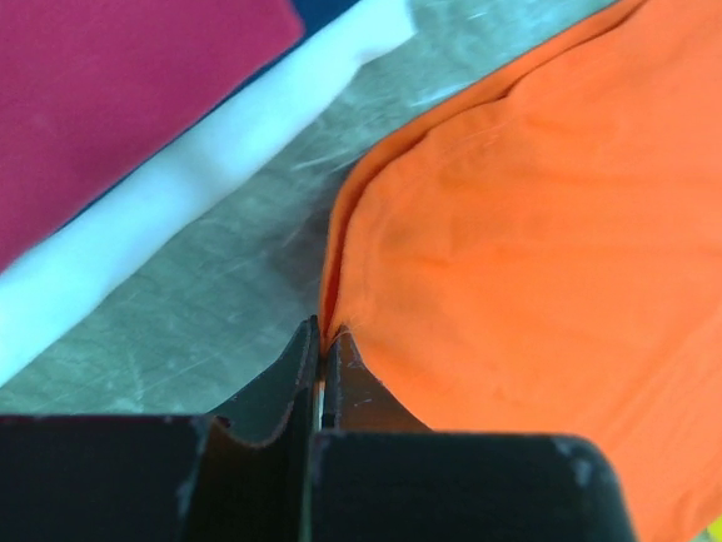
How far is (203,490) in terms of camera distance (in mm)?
37

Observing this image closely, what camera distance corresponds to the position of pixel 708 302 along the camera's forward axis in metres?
0.357

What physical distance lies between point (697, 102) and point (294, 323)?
24.2 centimetres

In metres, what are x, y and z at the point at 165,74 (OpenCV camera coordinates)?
(-0.044, -0.044, 0.109)

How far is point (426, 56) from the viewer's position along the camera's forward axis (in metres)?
0.198

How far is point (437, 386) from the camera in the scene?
0.906ft

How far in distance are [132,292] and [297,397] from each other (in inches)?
5.31

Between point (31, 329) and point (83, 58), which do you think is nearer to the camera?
point (83, 58)

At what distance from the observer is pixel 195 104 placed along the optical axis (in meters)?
0.116

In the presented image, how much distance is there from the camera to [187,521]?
0.111ft

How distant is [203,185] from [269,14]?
5.6cm

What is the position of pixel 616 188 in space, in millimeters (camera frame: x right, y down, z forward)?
(139, -45, 269)

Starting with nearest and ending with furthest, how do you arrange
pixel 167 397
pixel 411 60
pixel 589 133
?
pixel 411 60, pixel 167 397, pixel 589 133

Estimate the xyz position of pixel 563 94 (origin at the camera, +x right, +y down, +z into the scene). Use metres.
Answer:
(0.094, -0.082, 0.228)

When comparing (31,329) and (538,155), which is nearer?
(31,329)

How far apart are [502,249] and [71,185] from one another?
201mm

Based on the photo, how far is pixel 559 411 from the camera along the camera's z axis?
1.100 feet

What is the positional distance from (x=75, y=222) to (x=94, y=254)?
0.47 inches

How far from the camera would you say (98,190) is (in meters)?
0.118

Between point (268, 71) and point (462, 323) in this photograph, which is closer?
point (268, 71)

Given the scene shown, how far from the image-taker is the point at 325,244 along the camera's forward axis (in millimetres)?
219

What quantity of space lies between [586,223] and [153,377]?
0.237m

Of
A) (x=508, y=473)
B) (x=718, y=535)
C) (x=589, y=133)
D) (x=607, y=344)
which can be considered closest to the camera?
(x=508, y=473)
